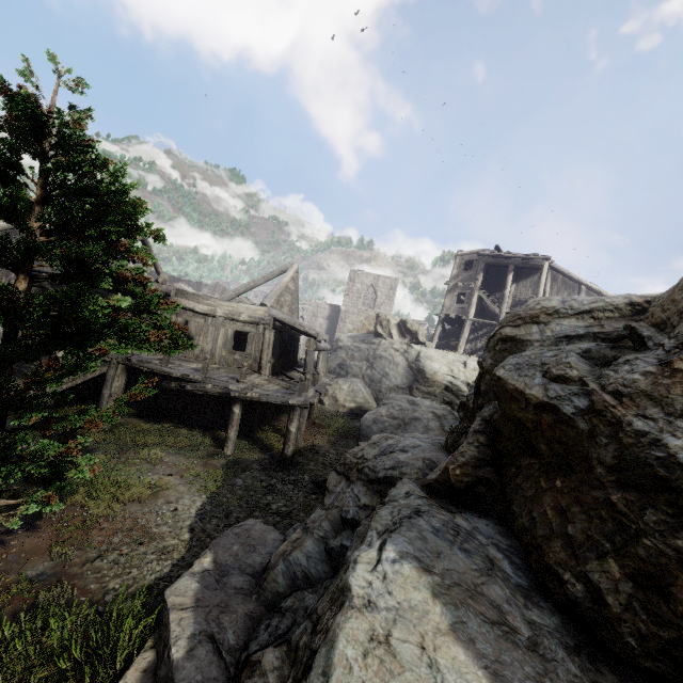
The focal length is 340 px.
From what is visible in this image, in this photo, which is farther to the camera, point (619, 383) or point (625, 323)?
point (625, 323)

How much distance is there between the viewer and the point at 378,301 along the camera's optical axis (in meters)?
40.8

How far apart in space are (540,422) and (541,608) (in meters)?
1.71

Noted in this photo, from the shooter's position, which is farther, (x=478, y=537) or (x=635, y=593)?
(x=478, y=537)

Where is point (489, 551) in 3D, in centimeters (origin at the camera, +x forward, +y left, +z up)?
(364, -157, -223)

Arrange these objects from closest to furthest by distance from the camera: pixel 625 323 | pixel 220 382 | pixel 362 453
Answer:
pixel 625 323 → pixel 362 453 → pixel 220 382

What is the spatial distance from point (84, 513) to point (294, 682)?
7360 mm

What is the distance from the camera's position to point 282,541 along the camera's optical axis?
6.99 m

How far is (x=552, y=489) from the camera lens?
3533mm

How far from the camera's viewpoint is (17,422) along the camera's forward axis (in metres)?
4.79

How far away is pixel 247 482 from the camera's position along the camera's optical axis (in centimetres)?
1072

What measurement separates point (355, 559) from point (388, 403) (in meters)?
13.7

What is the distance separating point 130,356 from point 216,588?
33.6 feet

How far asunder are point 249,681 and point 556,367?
4.57 meters

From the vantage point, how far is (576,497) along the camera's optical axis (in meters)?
3.23

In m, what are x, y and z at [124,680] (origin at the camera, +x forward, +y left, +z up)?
(4.04, 2.57, -4.01)

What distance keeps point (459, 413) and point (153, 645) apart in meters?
6.88

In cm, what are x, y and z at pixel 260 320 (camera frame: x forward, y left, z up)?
(1510, 356, 92)

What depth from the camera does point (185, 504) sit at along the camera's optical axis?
8.94 meters

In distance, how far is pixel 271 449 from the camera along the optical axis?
13.6 m

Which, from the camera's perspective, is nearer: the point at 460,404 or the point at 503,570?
the point at 503,570

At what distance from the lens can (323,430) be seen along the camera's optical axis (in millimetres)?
17188

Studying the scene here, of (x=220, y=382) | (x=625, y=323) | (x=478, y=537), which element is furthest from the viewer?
(x=220, y=382)
